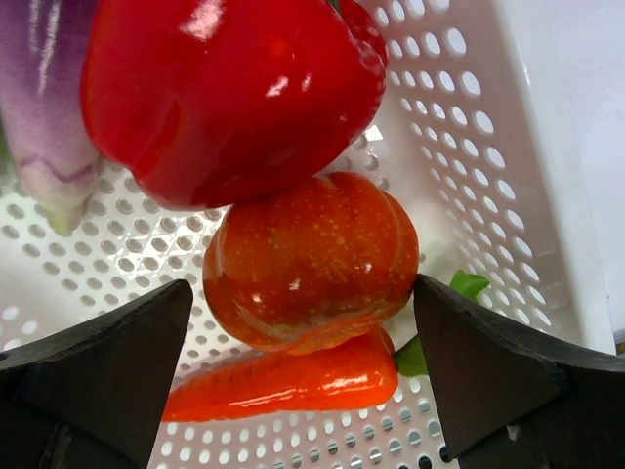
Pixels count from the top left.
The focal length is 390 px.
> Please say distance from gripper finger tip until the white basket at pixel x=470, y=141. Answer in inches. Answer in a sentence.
The white basket at pixel x=470, y=141 is located 3.1in from the end effector's fingertips.
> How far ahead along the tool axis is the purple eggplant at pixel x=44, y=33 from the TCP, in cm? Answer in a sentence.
In the pointing direction, the distance still to close between the jaws and the purple eggplant at pixel x=44, y=33 is 3.3cm.
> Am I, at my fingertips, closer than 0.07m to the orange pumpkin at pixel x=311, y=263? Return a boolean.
True
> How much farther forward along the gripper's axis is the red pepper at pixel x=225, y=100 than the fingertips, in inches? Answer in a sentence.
Along where the gripper points, the separation between its tips and the red pepper at pixel x=225, y=100 is 0.2in.
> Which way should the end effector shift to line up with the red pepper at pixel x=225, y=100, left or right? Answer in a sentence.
With the gripper as reference, the red pepper at pixel x=225, y=100 sits to the left.
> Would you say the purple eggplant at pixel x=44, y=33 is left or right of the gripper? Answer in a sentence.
Compared with the jaws, the purple eggplant at pixel x=44, y=33 is off to the left.
